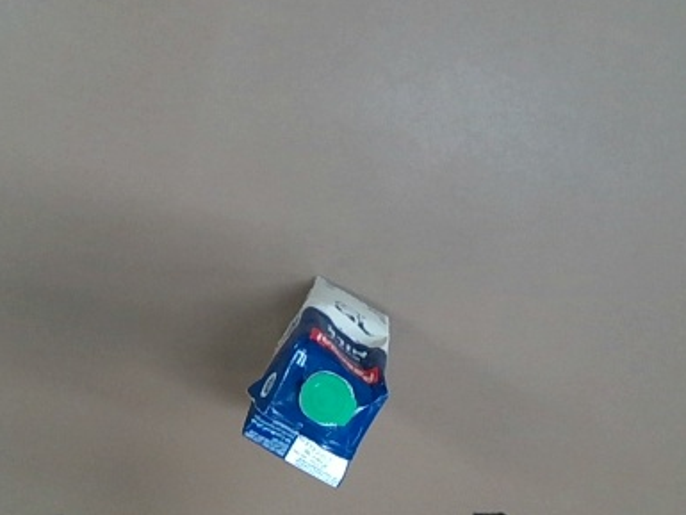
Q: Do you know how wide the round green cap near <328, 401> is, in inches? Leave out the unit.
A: 1.3
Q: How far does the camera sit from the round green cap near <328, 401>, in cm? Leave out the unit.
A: 42.5
